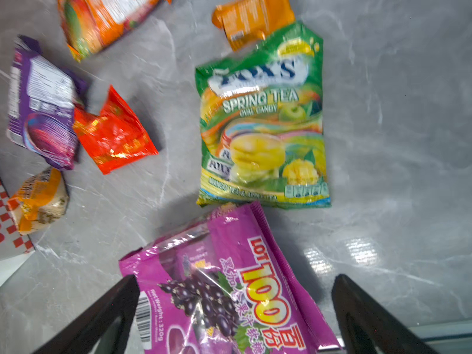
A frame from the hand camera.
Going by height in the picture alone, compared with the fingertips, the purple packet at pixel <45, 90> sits higher.
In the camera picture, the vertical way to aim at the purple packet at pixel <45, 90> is up.
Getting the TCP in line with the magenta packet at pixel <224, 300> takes 0.3 in to the left and 2.6 in down.
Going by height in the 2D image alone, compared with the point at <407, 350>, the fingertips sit higher.
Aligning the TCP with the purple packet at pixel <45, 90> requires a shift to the left.
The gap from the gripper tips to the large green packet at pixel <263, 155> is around 4.5 in.
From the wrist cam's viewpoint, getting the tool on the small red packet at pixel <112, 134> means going up.
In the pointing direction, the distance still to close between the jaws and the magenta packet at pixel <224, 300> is 1.4 in.
